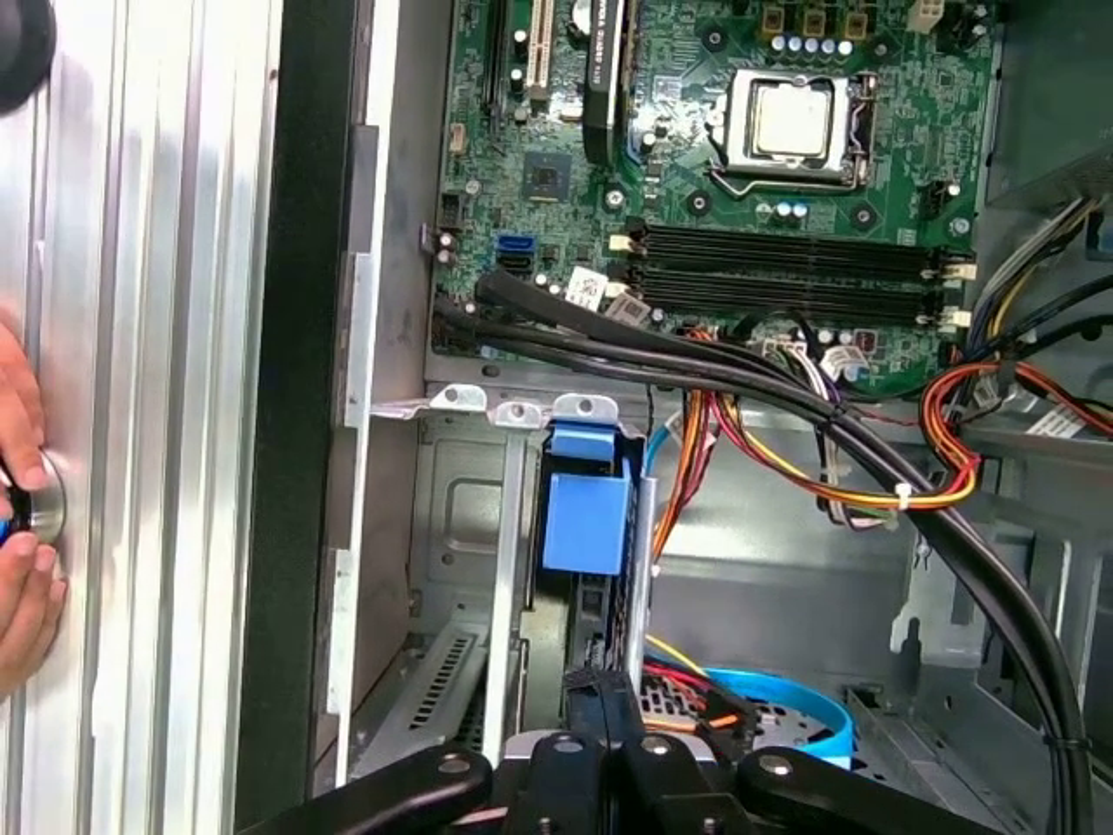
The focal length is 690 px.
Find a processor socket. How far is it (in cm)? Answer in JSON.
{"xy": [790, 129], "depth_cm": 30.8}
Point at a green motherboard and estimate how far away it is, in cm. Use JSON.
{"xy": [519, 178], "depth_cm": 32.0}
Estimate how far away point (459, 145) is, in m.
0.316
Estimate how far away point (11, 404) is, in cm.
32.7
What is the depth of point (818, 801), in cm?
9.5
